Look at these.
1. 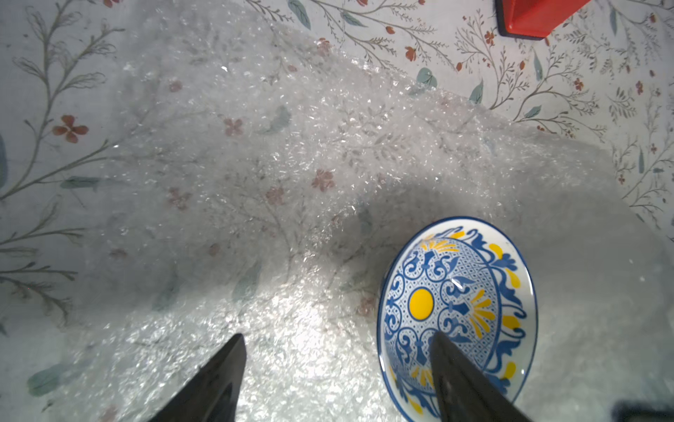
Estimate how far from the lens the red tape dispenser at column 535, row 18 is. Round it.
Approx. 22 cm
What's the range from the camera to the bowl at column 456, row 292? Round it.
Approx. 19 cm
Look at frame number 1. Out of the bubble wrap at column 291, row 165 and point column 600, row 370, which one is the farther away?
Point column 600, row 370
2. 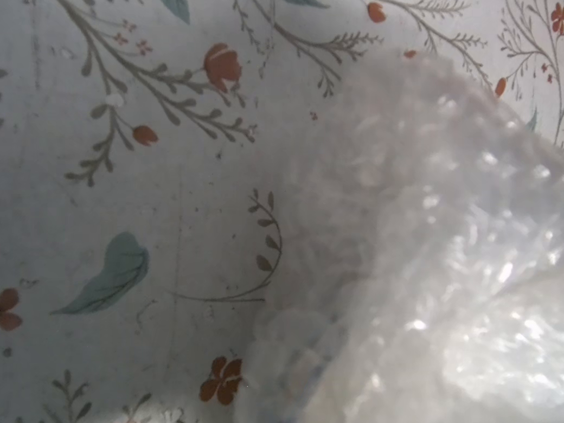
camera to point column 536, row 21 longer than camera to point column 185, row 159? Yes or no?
Yes
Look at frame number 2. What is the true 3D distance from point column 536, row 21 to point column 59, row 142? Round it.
Approx. 20 cm
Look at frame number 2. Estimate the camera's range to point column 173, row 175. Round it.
Approx. 11 cm
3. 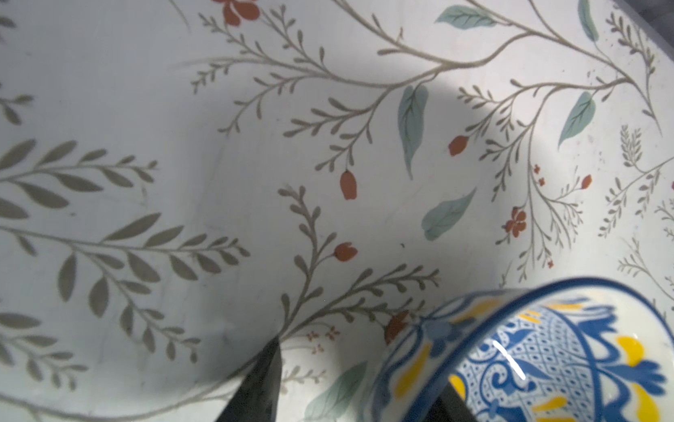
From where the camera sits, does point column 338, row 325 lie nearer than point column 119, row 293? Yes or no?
No
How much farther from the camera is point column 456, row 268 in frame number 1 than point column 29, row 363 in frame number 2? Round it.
9 cm
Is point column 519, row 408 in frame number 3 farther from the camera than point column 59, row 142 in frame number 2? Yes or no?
Yes
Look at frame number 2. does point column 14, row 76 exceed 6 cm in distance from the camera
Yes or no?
Yes
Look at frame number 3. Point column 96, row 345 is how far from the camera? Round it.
Approx. 8 cm
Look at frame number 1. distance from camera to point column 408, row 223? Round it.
Approx. 20 cm
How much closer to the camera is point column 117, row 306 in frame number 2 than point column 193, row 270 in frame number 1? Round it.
4 cm
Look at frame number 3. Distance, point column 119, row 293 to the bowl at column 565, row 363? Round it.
Approx. 16 cm
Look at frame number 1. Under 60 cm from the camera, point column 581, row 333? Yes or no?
Yes
